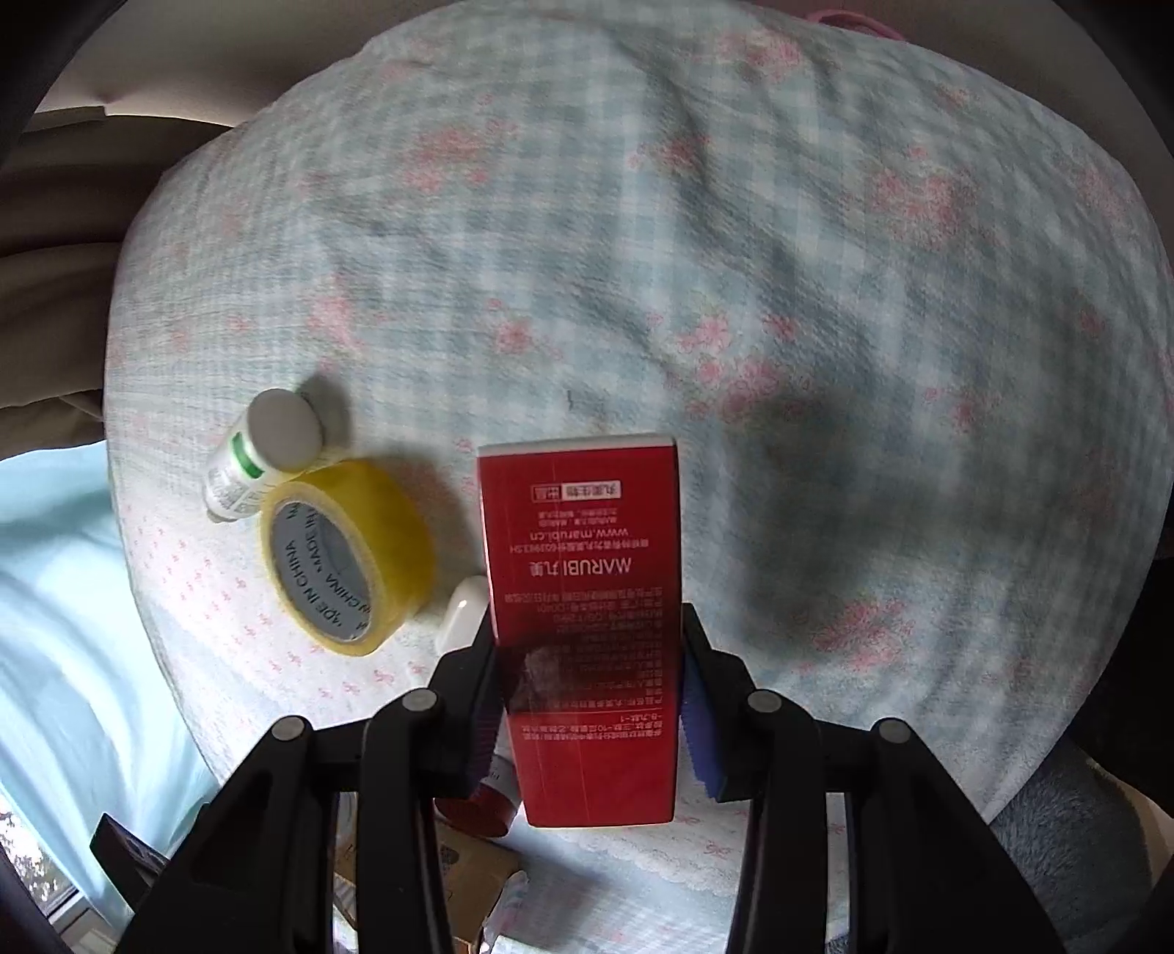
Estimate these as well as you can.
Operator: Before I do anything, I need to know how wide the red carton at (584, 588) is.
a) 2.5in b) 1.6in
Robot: b
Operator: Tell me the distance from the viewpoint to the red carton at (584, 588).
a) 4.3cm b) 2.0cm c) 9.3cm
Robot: c
